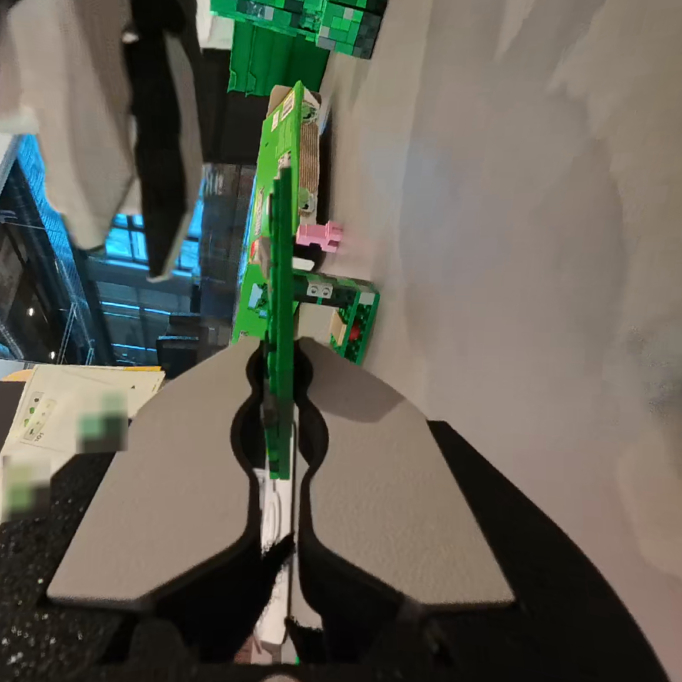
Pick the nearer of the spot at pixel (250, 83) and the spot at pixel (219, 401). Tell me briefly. The spot at pixel (219, 401) is in front.
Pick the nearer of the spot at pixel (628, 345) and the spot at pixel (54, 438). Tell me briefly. The spot at pixel (628, 345) is in front.
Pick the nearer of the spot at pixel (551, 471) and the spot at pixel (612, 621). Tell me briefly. The spot at pixel (612, 621) is in front.
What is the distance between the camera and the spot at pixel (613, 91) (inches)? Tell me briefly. Around 6.2 inches.
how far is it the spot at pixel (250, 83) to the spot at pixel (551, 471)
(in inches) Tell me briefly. My estimate is 27.1 inches.
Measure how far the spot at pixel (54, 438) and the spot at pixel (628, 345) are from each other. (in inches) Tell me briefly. Straight line: 21.5 inches.
